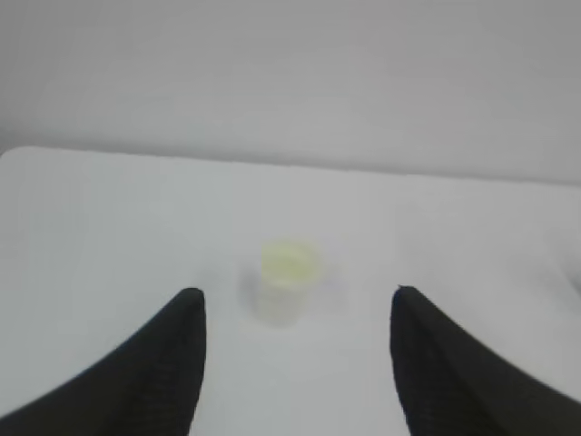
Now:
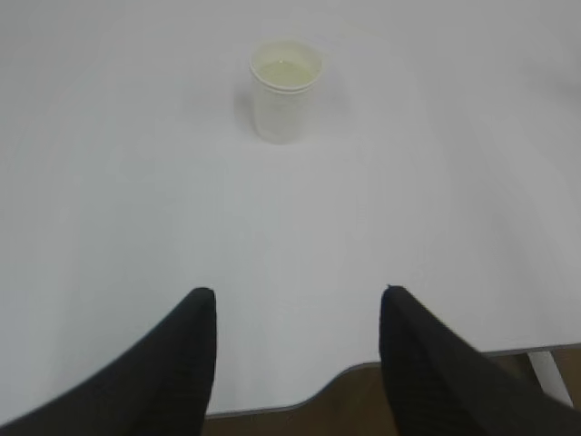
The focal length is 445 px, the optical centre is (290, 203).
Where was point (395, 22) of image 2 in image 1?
[386, 214]
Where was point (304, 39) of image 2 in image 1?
[306, 226]
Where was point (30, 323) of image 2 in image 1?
out of view
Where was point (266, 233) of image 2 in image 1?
out of view
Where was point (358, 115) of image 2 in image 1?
[352, 302]
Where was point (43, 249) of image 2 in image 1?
out of view
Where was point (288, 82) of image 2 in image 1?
[290, 274]
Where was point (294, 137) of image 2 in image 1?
[293, 322]
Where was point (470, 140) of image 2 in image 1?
hidden
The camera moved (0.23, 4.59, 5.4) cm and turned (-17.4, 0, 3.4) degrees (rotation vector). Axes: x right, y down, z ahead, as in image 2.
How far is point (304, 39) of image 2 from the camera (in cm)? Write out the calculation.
Match in image 1: (306, 226)
Lens distortion: small
Without the rotation = (306, 226) rotated by (17.4, 0, -3.4) degrees = (304, 87)
Parallax in y = 87 − 39 = 48 px
Pixels from centre = 87 − 203 = -116 px
Depth = (focal length × move down − pixels from centre × move ahead) / parallax = (445 × 4.59 − (-116) × 5.4) / 48 = (2042.55 − (-626.4)) / 48 = 2668.95 / 48 = 55.6 cm
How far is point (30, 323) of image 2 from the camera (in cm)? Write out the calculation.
Match in image 1: out of view, so can't triangulate
Depth by eye ≈ 33.7 cm
